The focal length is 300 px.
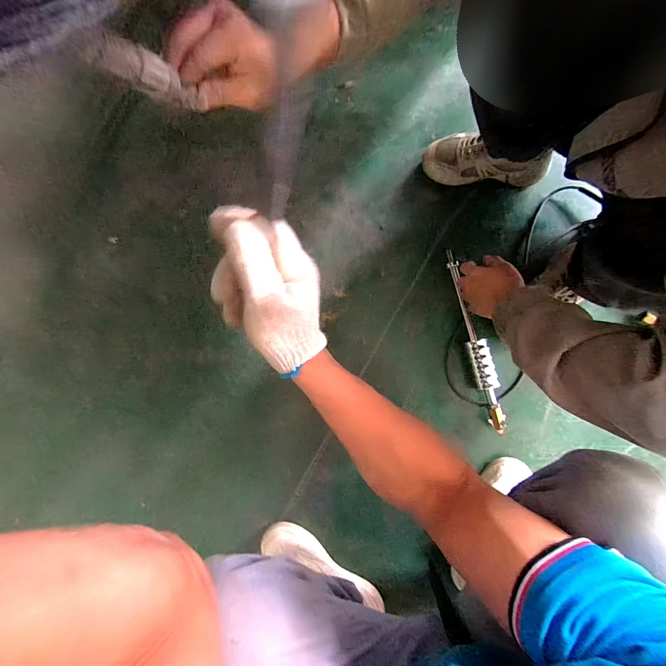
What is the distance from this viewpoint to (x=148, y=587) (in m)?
0.197

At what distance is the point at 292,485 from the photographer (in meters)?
0.647

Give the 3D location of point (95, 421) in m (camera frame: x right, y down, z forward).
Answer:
(-0.591, 0.221, 0.744)

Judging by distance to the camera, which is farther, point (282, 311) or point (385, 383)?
point (385, 383)

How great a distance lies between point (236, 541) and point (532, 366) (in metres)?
0.667

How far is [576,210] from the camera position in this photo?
0.639 metres

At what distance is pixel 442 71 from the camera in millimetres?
715

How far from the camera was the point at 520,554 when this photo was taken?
22.4 centimetres

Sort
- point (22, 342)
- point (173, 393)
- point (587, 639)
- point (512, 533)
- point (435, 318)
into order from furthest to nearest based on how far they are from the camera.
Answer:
point (22, 342)
point (173, 393)
point (435, 318)
point (512, 533)
point (587, 639)

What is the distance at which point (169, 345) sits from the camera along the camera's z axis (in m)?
0.731

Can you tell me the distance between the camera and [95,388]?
2.458 ft

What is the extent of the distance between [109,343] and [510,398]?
3.100ft

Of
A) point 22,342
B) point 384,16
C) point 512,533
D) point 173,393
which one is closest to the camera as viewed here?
point 512,533

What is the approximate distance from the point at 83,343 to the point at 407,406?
0.830 meters

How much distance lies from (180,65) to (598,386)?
455 millimetres

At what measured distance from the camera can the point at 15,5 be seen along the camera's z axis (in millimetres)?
110

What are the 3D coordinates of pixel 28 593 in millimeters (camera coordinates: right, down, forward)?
(-152, 130, 149)

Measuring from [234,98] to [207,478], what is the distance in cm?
71.5

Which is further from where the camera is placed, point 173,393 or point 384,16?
point 173,393

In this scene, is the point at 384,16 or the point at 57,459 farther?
the point at 57,459

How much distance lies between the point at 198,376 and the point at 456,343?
0.599 meters

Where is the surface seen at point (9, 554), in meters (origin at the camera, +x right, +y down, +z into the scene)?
(-0.159, 0.109, 0.147)

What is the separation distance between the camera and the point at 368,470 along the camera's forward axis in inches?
12.07
